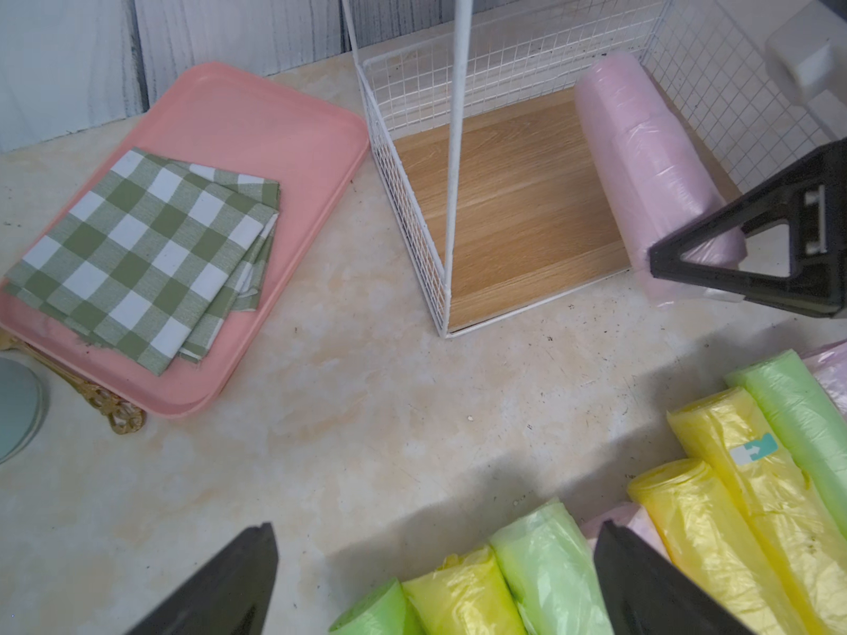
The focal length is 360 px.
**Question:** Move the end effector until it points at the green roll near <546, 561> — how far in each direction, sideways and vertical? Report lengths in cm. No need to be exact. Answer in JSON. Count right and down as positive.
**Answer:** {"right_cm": 7, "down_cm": 10}

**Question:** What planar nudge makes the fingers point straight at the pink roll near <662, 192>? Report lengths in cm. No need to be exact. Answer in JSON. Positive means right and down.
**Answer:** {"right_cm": 14, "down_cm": -6}

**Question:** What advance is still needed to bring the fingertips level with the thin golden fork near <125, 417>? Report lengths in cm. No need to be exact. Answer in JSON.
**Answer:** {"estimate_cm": 15}

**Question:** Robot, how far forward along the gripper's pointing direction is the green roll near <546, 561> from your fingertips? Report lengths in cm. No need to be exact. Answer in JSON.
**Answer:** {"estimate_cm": 6}

